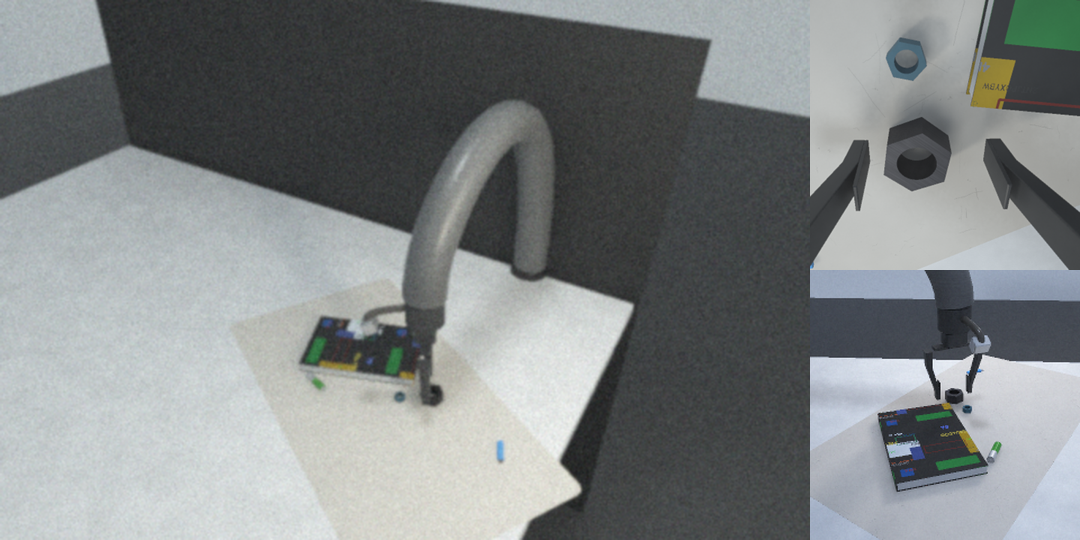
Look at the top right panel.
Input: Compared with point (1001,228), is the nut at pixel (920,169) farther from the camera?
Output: nope
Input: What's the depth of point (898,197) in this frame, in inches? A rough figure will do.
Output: roughly 8 in
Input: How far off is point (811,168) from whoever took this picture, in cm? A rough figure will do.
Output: roughly 19 cm
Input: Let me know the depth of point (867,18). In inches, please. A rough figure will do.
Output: roughly 6 in
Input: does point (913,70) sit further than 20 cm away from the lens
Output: nope
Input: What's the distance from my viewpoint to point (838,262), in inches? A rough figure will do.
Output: roughly 10 in
